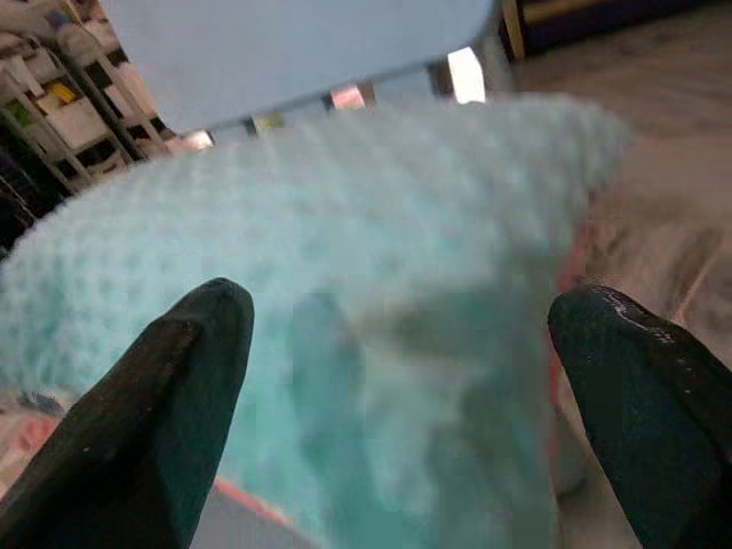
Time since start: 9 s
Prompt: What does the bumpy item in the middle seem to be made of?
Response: It seems to be made of soft, textured fabric.

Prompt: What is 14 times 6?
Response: It's 84.

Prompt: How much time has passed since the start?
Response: 9 seconds have passed since the start.

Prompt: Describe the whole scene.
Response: Two dark gripper fingers reach in from the lower corners toward a large, bumpy piece of pale teal fabric with a reddish edge. Behind it is a smooth, light blue-grey surface, with cluttered shelves or racks at the upper left. The right side shows a brownish surface, and much of the view is blurry.

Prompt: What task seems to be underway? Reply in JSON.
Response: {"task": "handling a piece of fabric with a gripper"}

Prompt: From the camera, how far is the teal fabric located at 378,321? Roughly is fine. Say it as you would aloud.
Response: Fourteen centimetres.

